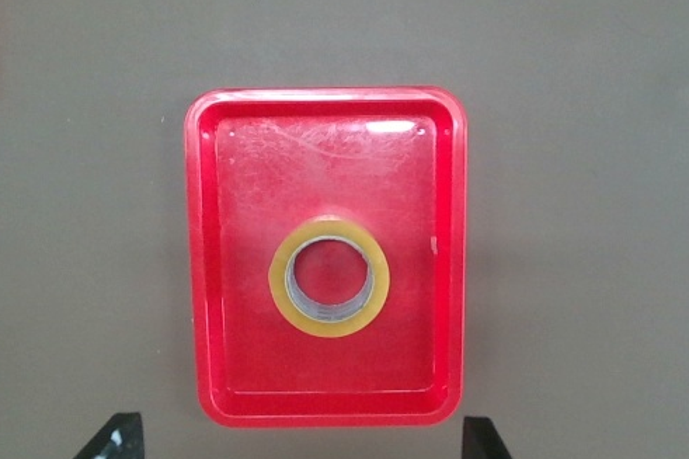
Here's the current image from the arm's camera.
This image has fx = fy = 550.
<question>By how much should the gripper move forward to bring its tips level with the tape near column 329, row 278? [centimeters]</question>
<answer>About 39.0 cm</answer>
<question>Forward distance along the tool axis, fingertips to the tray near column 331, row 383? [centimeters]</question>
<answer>About 39.2 cm</answer>
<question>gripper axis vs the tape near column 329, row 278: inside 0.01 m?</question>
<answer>No</answer>
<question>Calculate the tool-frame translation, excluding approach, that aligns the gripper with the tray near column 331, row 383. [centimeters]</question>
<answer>Right 0.1 cm, then down 14.6 cm</answer>
